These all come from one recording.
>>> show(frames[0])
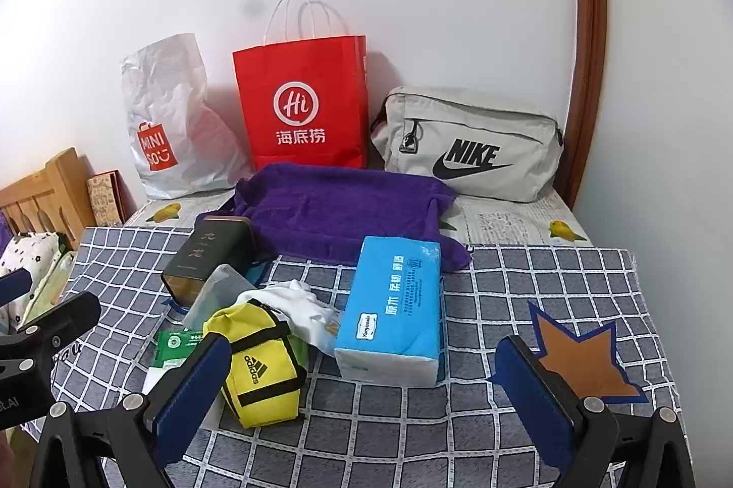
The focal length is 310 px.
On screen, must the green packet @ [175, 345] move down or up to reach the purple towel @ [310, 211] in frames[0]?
up
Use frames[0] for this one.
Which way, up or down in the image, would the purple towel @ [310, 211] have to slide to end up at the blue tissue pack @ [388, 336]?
down
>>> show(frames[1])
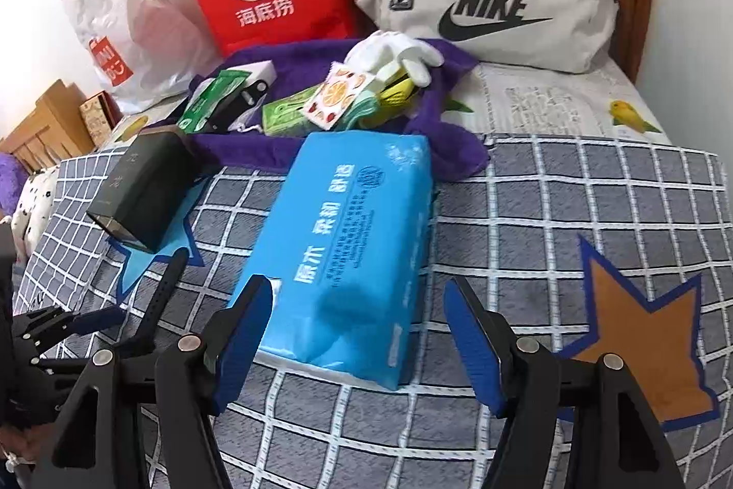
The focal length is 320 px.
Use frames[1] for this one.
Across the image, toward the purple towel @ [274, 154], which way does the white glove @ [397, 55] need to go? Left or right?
left
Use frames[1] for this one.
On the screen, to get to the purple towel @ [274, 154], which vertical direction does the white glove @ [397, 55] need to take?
down
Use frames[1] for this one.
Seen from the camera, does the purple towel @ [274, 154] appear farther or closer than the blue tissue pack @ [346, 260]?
farther
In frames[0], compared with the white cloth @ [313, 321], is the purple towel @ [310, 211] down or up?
up
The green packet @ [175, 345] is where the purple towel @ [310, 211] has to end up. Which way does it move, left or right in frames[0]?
left
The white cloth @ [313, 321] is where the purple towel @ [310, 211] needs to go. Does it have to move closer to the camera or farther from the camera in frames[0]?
closer
